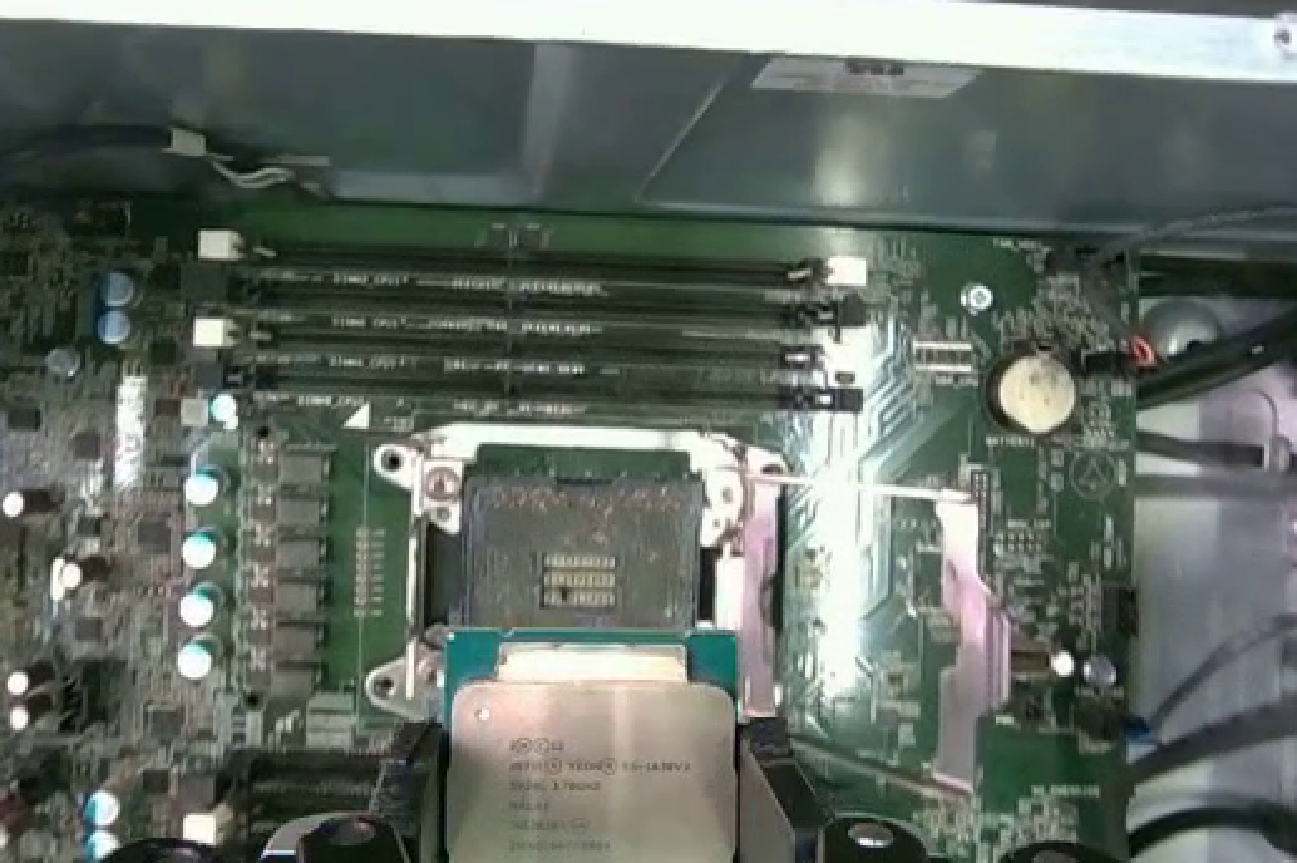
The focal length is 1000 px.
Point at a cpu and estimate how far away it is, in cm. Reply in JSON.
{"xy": [585, 768], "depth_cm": 14.8}
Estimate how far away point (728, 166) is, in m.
0.202
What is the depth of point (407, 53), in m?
0.137
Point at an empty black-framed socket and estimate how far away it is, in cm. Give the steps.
Position in the image: (580, 550)
Edges: (460, 550), (696, 553)
Span in the image = √((696 - 460)² + (553 - 550)²) = 236 px
Actual span ≈ 5.8 cm
Depth = focal length · actual span / span in the image = 1000 · 5.8 / 236 = 24.6 cm
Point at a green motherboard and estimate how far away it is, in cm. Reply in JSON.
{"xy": [61, 482], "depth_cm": 24.3}
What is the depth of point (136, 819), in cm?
24.0
